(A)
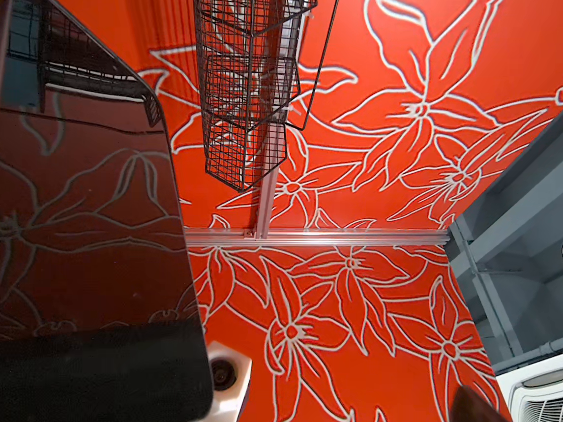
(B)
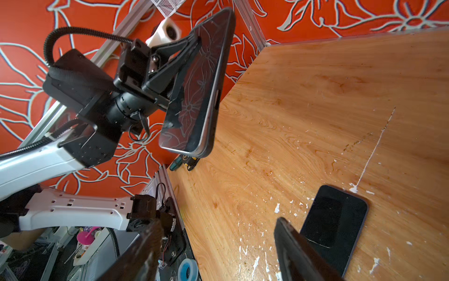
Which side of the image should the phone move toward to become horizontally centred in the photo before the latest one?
Right.

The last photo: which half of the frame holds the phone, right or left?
Right.

